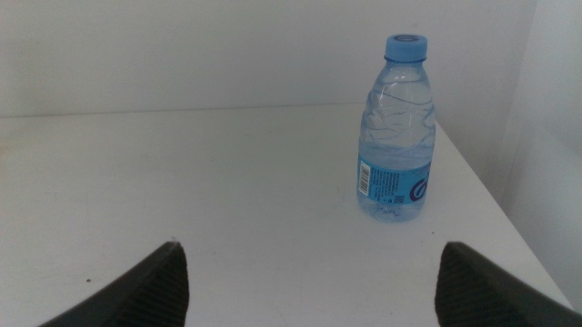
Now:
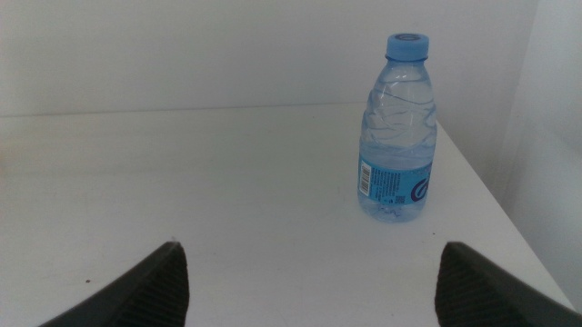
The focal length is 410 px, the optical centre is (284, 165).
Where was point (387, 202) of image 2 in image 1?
[386, 201]
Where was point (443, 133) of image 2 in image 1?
[442, 133]
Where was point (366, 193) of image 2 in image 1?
[366, 192]
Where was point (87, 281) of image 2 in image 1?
[88, 280]
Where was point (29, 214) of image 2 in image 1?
[29, 214]
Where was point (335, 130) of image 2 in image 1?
[334, 130]
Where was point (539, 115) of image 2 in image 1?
[538, 116]
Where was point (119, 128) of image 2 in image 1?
[119, 128]
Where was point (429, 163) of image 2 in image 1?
[428, 163]
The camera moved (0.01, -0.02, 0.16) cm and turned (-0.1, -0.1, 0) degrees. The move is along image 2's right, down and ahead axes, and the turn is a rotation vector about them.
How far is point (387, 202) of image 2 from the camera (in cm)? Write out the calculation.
Same point in image 1: (386, 201)
Lens distortion: small
With the camera's turn undone = (386, 201) rotated by (0.1, 0.1, 0) degrees = (387, 200)
Parallax in y = 200 - 202 = -2 px, too small to triangulate
Depth by eye ≈ 37.5 cm
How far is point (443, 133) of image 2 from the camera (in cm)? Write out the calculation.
Same point in image 1: (442, 133)
Lens distortion: small
With the camera's turn undone = (442, 133) rotated by (0.1, 0.1, 0) degrees = (443, 132)
Parallax in y = 132 - 133 = -1 px, too small to triangulate
Depth by eye ≈ 56.3 cm
